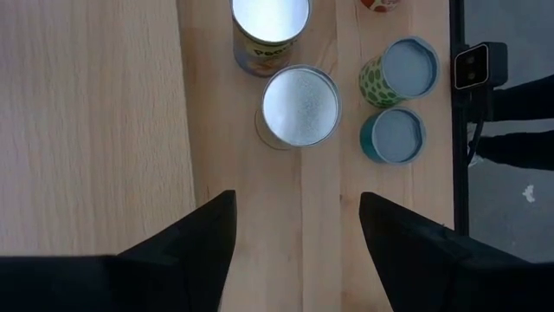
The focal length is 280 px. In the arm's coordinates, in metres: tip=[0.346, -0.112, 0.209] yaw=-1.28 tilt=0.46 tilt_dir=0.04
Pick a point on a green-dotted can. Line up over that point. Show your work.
Green-dotted can: pixel (399, 74)
Spot straight below the gripper: (266, 193)
Gap right in the picture: about 0.134 m
Gap up in the picture: about 0.123 m
Picture right, in the arm's axes = (cos(yaw), sin(yaw)) = (cos(-1.28), sin(-1.28)) = (0.287, -0.958)
Picture up, in the arm's axes = (-sin(yaw), cos(yaw)) = (0.958, 0.287)
Move = gap right * picture right + gap up * picture up = 0.134 * (0.287, -0.958) + 0.123 * (0.958, 0.287) = (0.156, -0.093) m
Goal = tip + move = (0.346, -0.112) + (0.156, -0.093) = (0.502, -0.205) m
Distance to move = sqrt(0.156^2 + (-0.093)^2) = 0.182 m
Already lined up (within 0.02 m)? 0.182 >= 0.02, so no
